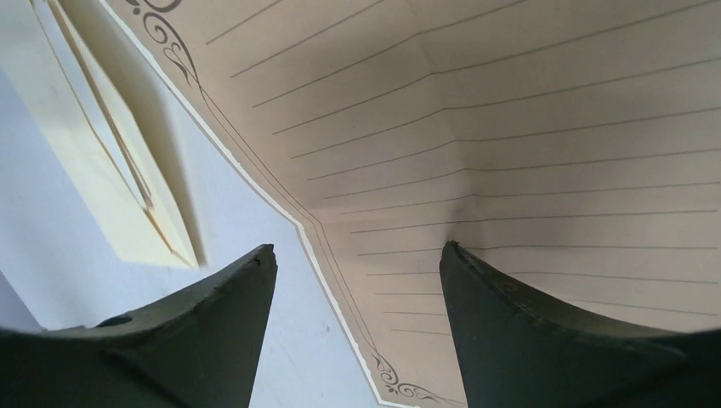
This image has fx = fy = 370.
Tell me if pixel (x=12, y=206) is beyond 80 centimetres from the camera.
No
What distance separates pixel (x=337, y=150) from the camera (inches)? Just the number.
6.1
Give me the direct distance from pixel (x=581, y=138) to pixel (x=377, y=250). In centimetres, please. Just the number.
9.3
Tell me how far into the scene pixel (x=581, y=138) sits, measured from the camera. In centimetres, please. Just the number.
10.9
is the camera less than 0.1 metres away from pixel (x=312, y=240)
No
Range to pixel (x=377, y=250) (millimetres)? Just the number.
169
